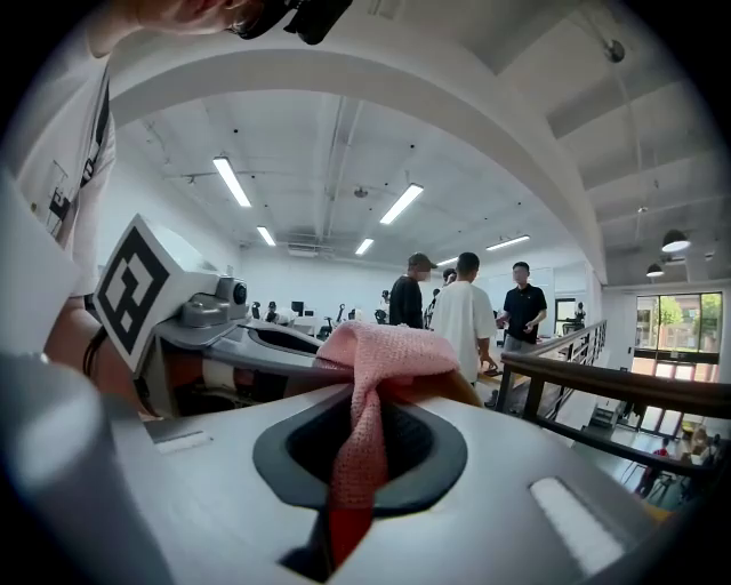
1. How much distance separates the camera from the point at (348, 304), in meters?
I'd estimate 5.942 m.
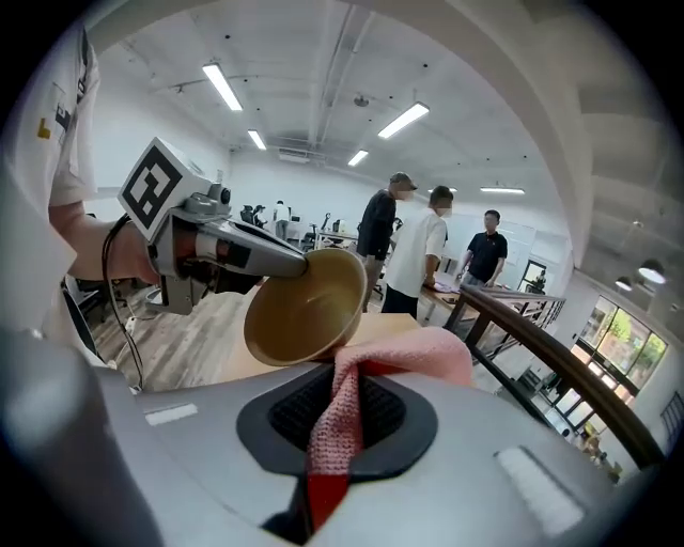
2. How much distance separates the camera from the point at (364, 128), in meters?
I'd estimate 3.331 m.
